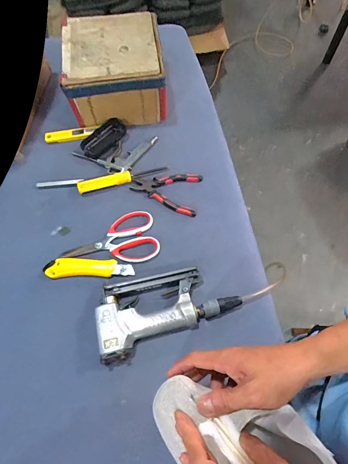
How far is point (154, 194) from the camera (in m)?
0.620
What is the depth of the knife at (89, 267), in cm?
56.2
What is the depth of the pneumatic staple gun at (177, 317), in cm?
52.1
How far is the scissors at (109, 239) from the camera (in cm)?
57.9
